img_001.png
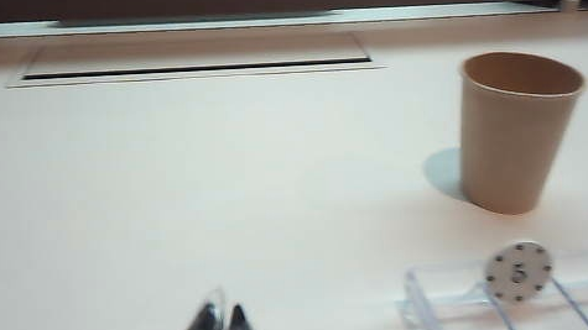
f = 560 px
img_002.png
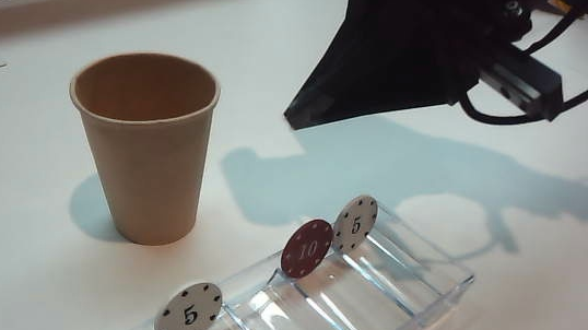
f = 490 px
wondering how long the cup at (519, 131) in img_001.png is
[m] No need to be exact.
Estimated 0.11 meters.
